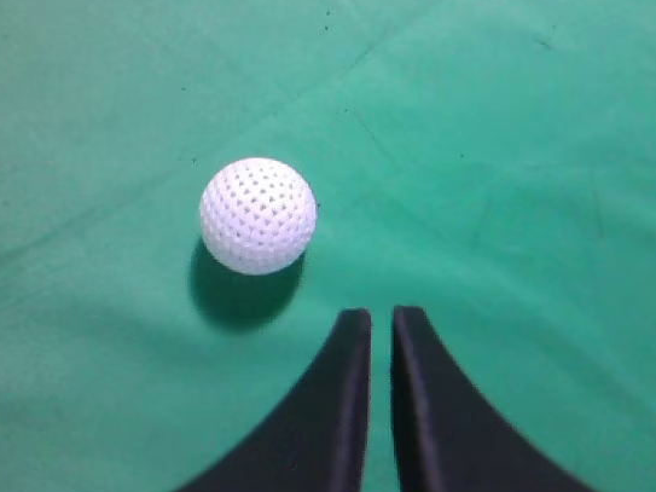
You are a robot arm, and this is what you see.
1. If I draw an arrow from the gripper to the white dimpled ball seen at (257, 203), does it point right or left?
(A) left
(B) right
A
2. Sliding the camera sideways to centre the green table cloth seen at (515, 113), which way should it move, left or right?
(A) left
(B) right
B
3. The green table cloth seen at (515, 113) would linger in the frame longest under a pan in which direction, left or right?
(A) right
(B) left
A
